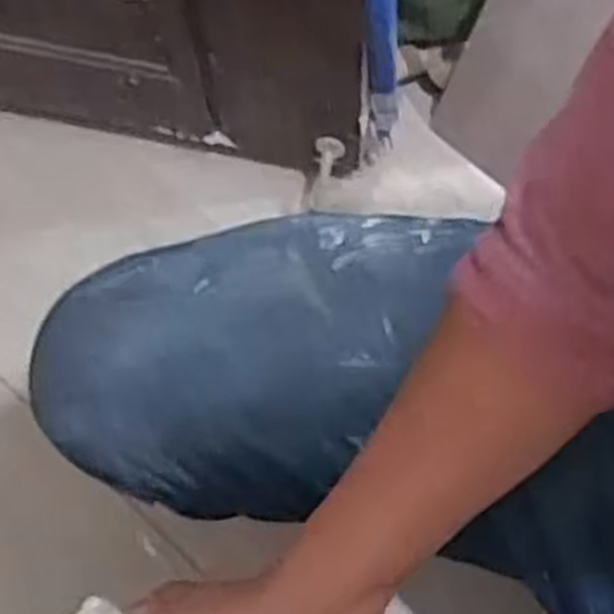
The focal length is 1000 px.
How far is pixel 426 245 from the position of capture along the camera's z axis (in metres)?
0.550

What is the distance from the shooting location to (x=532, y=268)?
1.373 feet

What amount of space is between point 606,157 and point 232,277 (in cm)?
24.2

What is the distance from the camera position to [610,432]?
1.606ft

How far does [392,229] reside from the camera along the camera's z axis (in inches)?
22.48

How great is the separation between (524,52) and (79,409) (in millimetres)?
455

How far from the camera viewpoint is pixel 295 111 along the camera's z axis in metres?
0.831

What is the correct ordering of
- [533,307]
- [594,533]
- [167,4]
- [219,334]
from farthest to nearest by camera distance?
[167,4]
[219,334]
[594,533]
[533,307]

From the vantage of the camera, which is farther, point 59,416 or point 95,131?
point 95,131

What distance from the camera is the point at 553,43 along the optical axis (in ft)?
2.525

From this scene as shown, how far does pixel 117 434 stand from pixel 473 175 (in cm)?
47.4

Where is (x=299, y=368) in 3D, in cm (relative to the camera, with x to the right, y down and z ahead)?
(-0.4, 3.3, 53.9)

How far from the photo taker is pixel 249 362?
1.790ft

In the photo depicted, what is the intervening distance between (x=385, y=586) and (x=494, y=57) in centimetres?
49.6

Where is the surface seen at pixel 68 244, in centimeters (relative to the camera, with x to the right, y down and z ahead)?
(-20.6, -5.3, 89.9)

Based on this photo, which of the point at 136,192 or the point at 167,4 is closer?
the point at 167,4

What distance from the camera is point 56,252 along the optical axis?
0.898 meters

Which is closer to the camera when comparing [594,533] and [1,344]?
[594,533]

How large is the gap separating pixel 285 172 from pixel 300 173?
0.52 inches

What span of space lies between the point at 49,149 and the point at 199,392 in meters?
0.459

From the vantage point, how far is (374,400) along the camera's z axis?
0.531 metres

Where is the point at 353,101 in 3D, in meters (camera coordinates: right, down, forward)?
(0.037, -0.160, 0.798)

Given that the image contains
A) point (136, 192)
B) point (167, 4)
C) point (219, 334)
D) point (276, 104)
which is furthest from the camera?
point (136, 192)
